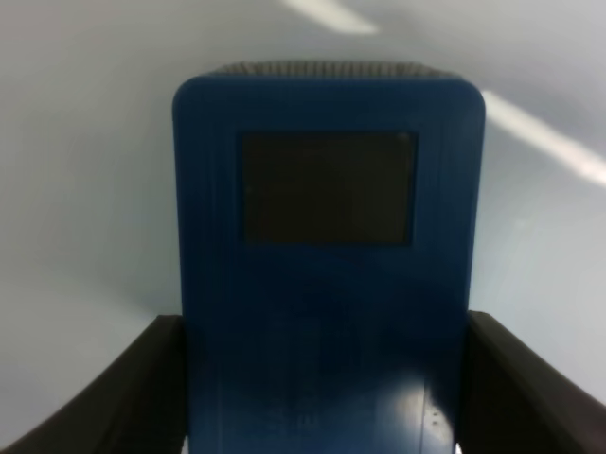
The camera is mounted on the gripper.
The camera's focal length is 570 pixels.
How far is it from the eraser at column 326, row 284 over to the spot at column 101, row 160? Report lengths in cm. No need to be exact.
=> 6 cm
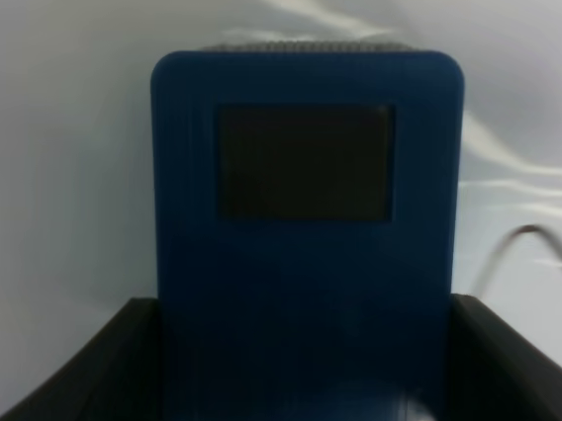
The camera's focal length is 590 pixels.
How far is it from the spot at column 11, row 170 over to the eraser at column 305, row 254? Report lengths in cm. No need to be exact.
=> 7 cm
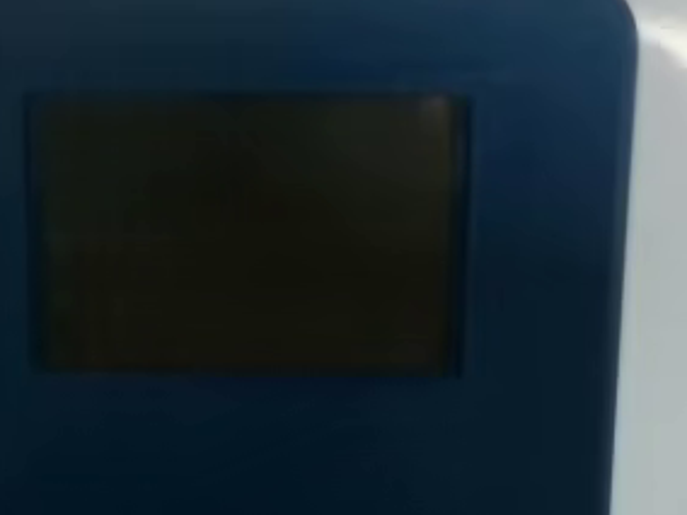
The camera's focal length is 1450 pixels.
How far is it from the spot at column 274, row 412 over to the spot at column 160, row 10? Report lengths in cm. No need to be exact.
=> 3 cm
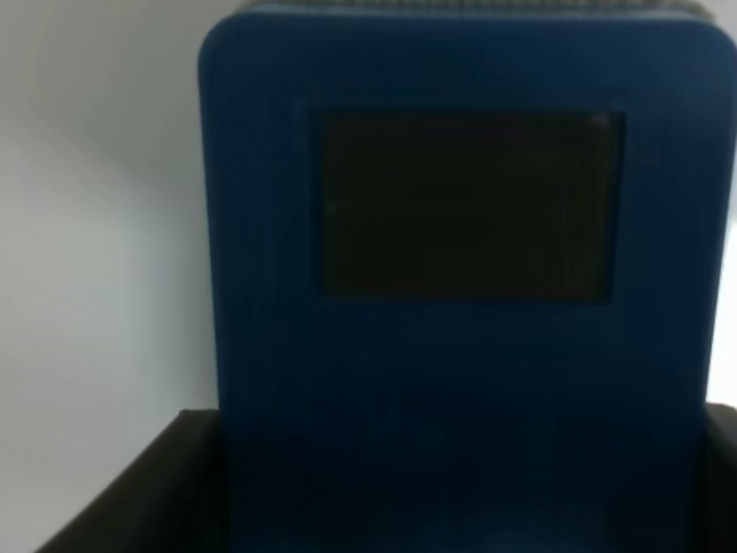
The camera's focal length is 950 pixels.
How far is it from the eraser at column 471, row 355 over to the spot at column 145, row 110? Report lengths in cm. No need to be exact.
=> 8 cm
